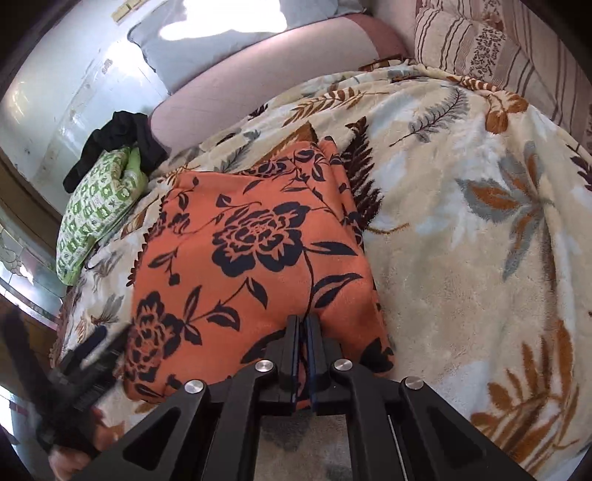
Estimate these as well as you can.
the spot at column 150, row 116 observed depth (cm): 48.2
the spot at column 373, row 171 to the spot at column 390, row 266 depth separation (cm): 6.3
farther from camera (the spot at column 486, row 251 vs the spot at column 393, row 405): spot at column 486, row 251
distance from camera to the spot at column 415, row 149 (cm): 21.4
